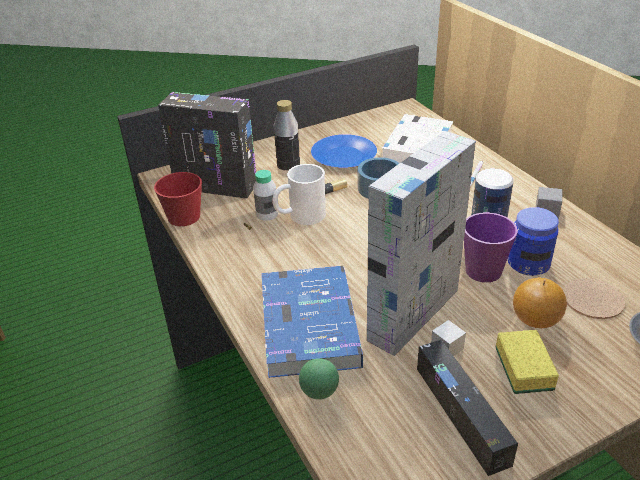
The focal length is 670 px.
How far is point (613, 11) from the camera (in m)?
3.133
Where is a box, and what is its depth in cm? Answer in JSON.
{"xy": [467, 408], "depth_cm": 87.7}
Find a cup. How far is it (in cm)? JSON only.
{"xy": [180, 206], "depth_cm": 127.2}
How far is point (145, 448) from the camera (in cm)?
165.3
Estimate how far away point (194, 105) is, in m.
1.296
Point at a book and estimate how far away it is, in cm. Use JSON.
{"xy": [413, 136], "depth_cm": 150.9}
